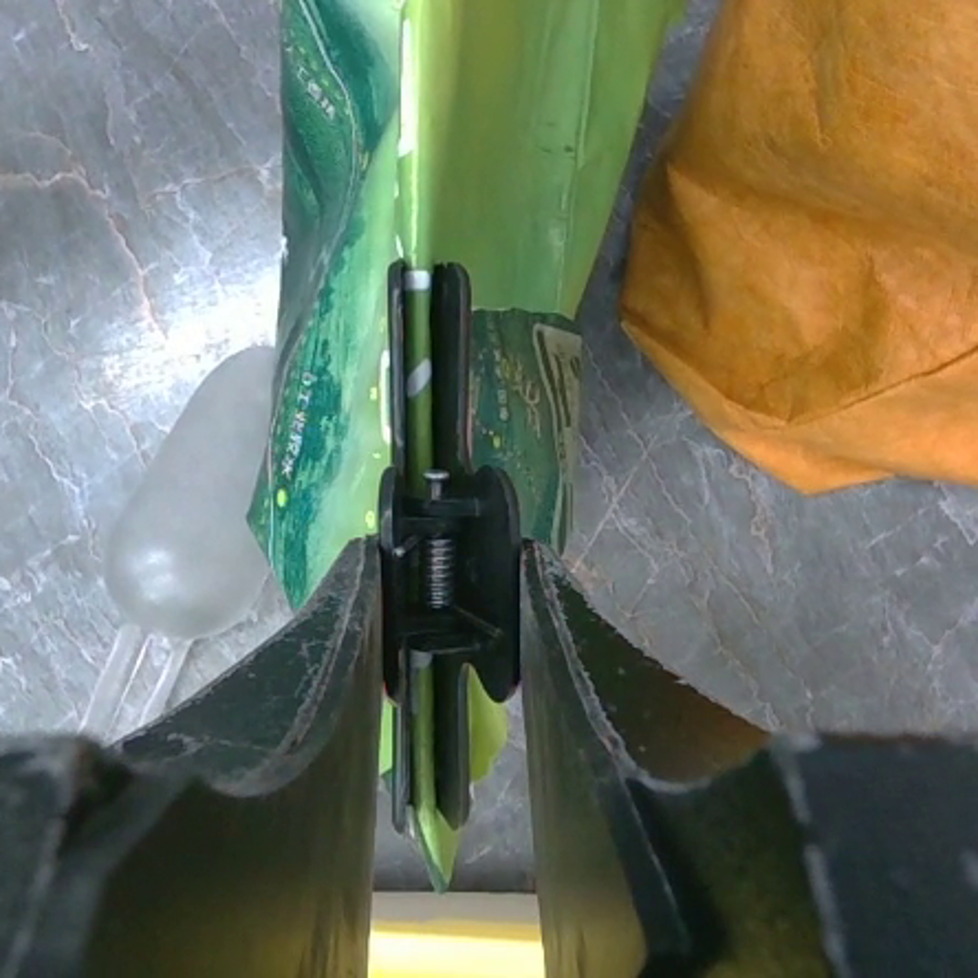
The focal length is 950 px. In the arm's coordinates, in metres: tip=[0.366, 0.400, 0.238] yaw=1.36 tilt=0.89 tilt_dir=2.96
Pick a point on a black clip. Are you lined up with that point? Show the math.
Black clip: pixel (448, 527)
Going straight down, the gripper lands at: (454, 563)
Offset right in the image ≈ 0.000 m
Offset up in the image ≈ 0.005 m
Image right, in the arm's axes = (cos(yaw), sin(yaw)) = (cos(1.36), sin(1.36)) = (0.209, 0.978)
Image up, in the arm's axes = (-sin(yaw), cos(yaw)) = (-0.978, 0.209)
Move = offset right * image right + offset up * image up = 0.000 * (0.209, 0.978) + 0.005 * (-0.978, 0.209) = (-0.005, 0.001) m
New position = tip + move = (0.366, 0.400) + (-0.005, 0.001) = (0.361, 0.401) m
Length of the move = sqrt((-0.005)^2 + 0.001^2) = 0.005 m
Lined up (within 0.02 m)? 0.005 < 0.02, so yes
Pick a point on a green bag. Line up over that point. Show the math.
Green bag: pixel (474, 29)
Going straight down, the gripper lands at: (454, 563)
Offset right in the image ≈ 0.004 m
Offset up in the image ≈ 0.092 m
Image right, in the arm's axes = (cos(yaw), sin(yaw)) = (cos(1.36), sin(1.36)) = (0.209, 0.978)
Image up, in the arm's axes = (-sin(yaw), cos(yaw)) = (-0.978, 0.209)
Move = offset right * image right + offset up * image up = 0.004 * (0.209, 0.978) + 0.092 * (-0.978, 0.209) = (-0.089, 0.023) m
New position = tip + move = (0.366, 0.400) + (-0.089, 0.023) = (0.277, 0.423) m
Length of the move = sqrt((-0.089)^2 + 0.023^2) = 0.092 m
Already lined up (within 0.02 m)? 0.092 >= 0.02, so no
